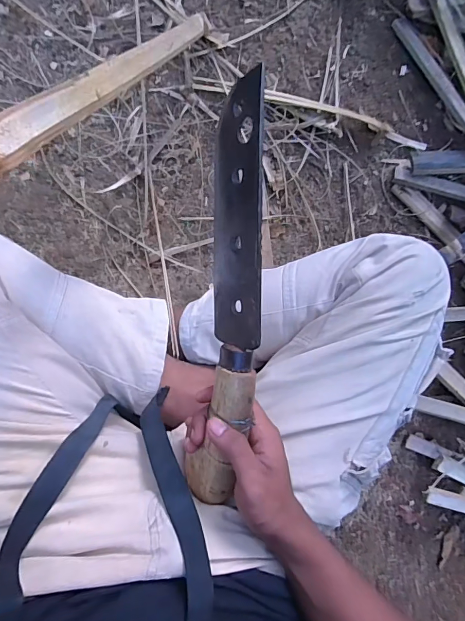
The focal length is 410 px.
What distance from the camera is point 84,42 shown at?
616 mm

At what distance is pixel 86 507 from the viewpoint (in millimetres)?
362

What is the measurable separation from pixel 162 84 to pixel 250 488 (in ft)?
1.99

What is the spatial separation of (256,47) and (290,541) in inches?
27.90

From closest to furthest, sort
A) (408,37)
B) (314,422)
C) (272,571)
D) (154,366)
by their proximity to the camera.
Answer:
(272,571), (314,422), (154,366), (408,37)

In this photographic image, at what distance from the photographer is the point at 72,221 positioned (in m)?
0.62

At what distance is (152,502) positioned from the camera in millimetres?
358

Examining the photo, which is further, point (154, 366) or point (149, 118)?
point (149, 118)

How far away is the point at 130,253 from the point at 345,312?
0.35m

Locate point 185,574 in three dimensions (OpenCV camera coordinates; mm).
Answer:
(-36, 203, 313)

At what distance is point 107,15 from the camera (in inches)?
24.58

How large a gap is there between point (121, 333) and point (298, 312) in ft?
0.68

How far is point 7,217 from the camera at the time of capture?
1.973 ft

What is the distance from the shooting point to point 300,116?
26.17 inches

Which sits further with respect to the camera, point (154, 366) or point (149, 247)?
point (149, 247)

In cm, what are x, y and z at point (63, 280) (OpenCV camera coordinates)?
(-18.3, -3.2, 43.9)

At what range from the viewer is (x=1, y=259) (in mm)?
399

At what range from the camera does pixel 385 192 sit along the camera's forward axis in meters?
0.72

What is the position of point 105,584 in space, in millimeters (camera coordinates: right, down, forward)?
(-98, 211, 313)

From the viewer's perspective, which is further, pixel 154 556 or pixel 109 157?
pixel 109 157

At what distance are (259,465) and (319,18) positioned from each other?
0.73m

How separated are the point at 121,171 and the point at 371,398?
1.603 feet

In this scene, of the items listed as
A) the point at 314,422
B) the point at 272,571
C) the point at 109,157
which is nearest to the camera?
the point at 272,571
